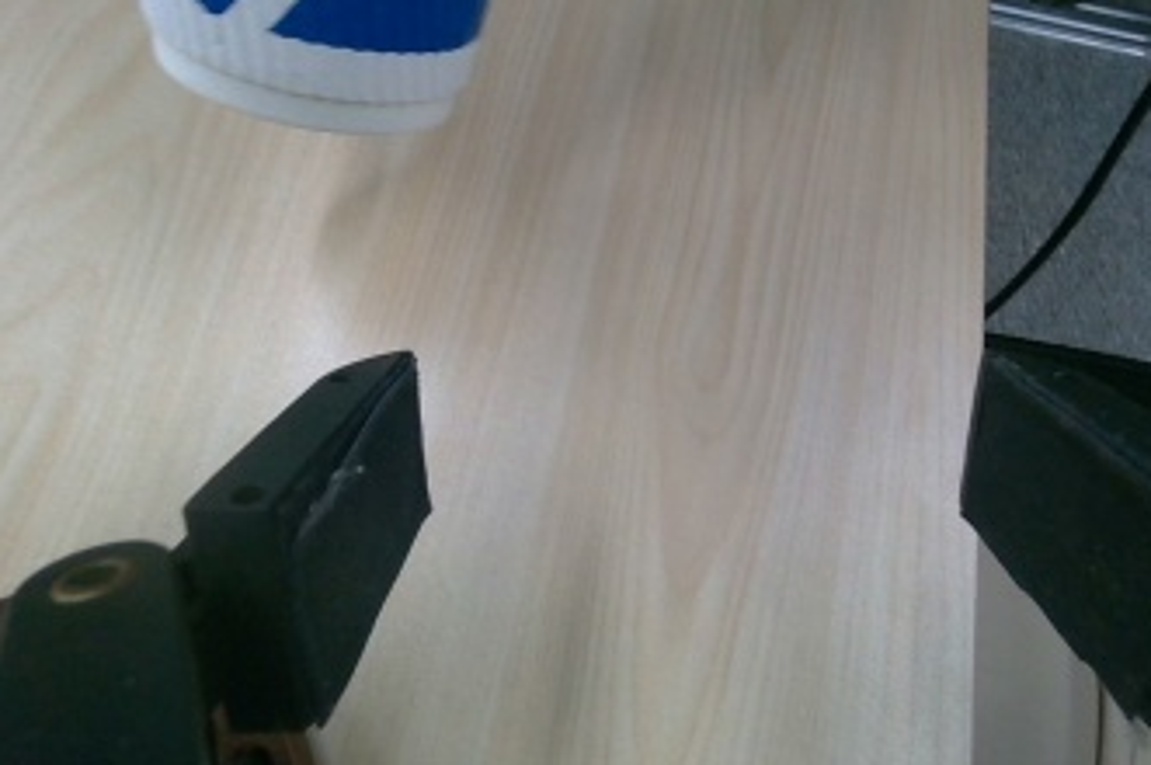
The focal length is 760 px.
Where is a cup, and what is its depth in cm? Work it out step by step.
Position in the image: (311, 26)
Edge pixels: (151, 31), (478, 31)
Apparent span = 478 − 151 = 327 px
Physical span ≈ 5.7 cm
Distance from the camera = focal length × physical span ÷ apparent span = 760 × 5.7 ÷ 327 = 13.2 cm
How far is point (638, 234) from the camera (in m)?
0.21
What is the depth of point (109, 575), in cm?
6.1
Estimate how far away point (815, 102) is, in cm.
22.9
